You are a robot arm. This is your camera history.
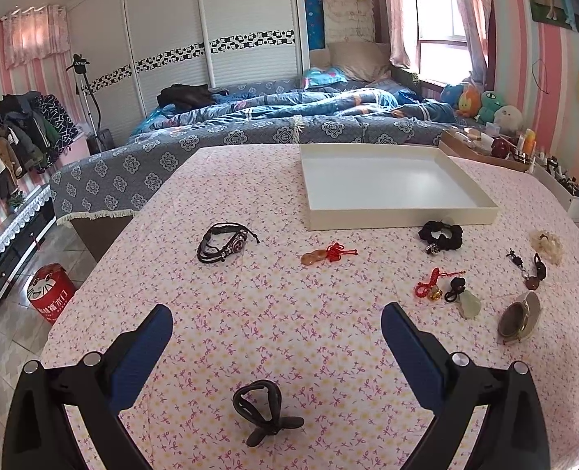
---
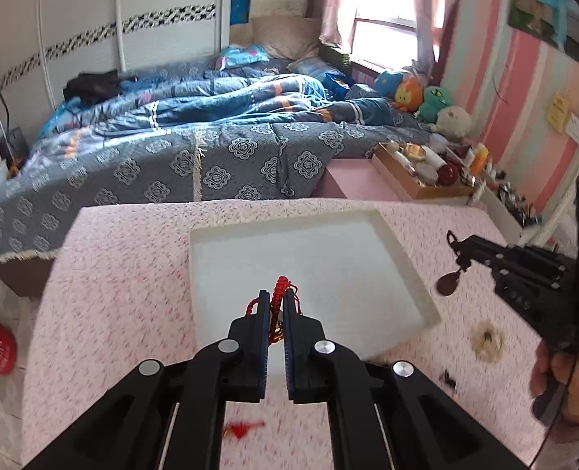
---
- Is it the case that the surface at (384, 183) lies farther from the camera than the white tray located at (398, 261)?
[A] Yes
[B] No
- A
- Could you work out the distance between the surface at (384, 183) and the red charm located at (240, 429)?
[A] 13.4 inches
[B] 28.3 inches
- B
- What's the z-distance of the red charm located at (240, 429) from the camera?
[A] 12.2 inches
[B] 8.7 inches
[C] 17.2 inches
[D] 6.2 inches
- B
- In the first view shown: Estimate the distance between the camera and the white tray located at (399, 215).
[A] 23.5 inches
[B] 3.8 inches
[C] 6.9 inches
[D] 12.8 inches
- D
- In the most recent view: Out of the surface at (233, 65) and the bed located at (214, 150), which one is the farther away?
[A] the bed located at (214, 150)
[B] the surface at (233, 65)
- B
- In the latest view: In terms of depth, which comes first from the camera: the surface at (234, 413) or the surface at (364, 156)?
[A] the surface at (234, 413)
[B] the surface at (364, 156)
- A
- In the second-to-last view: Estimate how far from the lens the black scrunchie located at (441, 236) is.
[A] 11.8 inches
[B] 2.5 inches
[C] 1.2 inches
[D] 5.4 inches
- A
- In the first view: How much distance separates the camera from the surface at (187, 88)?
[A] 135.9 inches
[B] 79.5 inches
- B
